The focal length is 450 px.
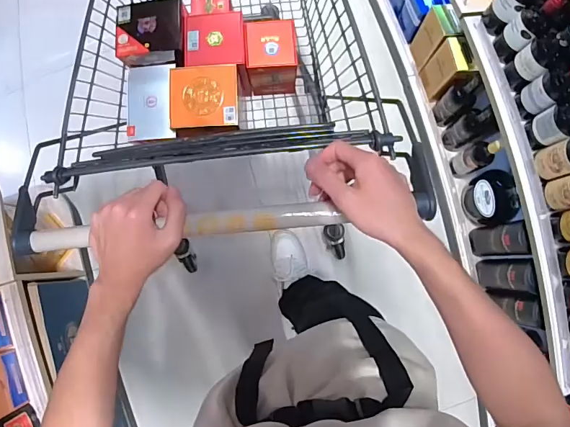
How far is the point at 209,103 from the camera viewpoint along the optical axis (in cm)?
73.7

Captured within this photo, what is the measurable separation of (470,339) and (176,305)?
116.4 cm

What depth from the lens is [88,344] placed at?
0.410 meters

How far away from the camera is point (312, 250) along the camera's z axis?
1.390 meters

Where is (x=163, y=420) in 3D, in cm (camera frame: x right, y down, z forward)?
(-41.4, 71.1, 137.0)

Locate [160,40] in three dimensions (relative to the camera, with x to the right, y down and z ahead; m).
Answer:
(-0.219, -0.314, 0.734)

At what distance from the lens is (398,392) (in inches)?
17.95

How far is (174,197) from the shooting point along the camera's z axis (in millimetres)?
468

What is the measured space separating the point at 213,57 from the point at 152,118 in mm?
166

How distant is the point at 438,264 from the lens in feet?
1.324

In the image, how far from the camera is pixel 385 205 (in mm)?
418

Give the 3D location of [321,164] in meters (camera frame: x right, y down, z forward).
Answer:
(0.039, -0.052, 0.472)

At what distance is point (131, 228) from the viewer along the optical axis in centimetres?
42.8

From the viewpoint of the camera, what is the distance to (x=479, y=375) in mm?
384
